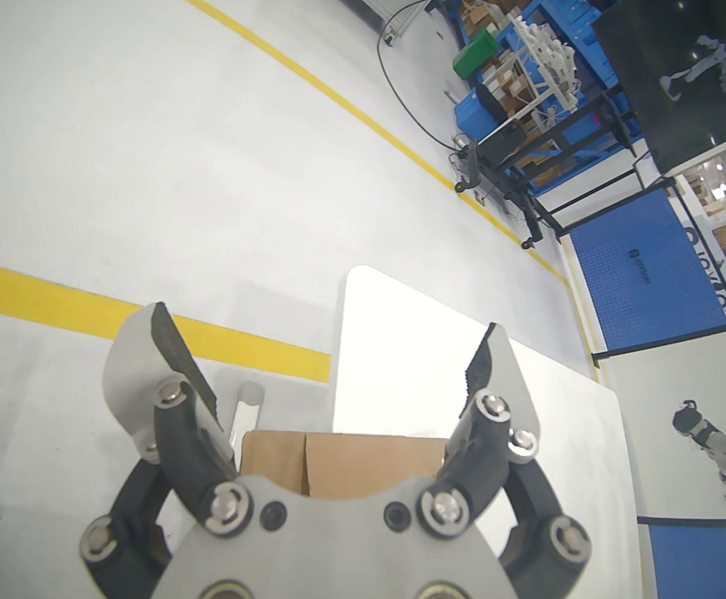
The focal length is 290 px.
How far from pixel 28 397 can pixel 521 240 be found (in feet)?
10.540

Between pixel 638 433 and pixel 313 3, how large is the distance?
4.326 metres

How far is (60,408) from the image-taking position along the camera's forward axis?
512mm

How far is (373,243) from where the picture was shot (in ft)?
4.499

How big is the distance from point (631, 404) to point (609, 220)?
1972mm

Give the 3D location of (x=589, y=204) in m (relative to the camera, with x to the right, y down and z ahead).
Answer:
(2.520, -1.058, 3.333)

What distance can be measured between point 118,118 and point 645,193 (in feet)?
14.415

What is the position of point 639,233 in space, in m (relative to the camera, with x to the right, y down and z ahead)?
(2.858, -0.684, 3.051)

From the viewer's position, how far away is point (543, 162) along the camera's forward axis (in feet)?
8.075

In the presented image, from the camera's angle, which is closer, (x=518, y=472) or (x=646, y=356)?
(x=518, y=472)

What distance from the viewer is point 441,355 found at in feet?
1.205

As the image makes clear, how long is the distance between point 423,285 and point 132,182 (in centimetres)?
125.8

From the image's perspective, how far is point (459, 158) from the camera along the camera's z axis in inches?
96.34

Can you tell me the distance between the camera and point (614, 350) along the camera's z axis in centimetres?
290.6

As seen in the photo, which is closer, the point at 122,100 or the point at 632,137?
the point at 122,100

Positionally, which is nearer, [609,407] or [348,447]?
[348,447]

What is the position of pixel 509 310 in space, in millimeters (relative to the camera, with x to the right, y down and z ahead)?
(1025, 77, 2092)

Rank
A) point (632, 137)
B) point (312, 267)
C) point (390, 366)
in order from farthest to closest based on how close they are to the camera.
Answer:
point (632, 137)
point (312, 267)
point (390, 366)

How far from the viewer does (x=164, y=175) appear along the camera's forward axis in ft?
2.739

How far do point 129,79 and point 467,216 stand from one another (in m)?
1.999

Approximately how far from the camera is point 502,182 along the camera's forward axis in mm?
2442

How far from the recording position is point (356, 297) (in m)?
0.305

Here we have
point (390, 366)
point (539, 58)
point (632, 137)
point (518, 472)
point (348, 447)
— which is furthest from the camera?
point (632, 137)
